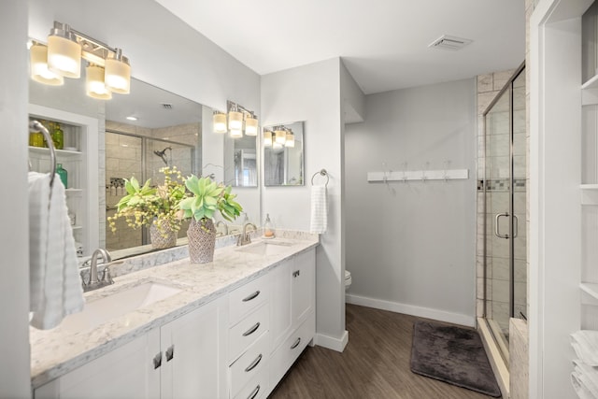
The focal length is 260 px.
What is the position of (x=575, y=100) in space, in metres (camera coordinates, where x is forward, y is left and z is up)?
(1.13, -1.21, 0.43)

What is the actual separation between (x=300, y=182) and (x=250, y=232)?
0.66 meters

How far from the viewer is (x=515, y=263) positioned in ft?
6.26

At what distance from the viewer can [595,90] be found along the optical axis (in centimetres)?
111

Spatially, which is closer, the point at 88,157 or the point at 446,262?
the point at 88,157

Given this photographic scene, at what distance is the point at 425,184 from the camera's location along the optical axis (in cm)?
287

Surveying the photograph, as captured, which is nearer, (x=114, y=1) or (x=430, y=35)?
(x=114, y=1)

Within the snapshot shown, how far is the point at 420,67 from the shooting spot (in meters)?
2.45

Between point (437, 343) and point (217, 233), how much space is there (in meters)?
2.19

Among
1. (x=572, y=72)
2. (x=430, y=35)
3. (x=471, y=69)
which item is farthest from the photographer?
(x=471, y=69)

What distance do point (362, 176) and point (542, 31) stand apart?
6.89 feet

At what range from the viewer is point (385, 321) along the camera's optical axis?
276 cm

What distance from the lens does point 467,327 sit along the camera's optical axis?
2.64 m

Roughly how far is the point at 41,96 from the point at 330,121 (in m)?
1.84

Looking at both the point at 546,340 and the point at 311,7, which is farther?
the point at 311,7

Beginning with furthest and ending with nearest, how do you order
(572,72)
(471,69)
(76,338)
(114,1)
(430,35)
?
(471,69), (430,35), (114,1), (572,72), (76,338)

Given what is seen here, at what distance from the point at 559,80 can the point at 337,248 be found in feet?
5.54

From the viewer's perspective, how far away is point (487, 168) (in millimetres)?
2527

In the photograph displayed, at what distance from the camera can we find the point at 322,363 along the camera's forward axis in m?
2.08

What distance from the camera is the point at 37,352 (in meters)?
0.75

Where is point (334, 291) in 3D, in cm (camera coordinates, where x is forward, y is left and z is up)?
(229, -31, -81)

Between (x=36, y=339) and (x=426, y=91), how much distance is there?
3.45 metres

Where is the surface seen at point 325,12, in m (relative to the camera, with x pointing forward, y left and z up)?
(1.70, -0.18, 1.23)
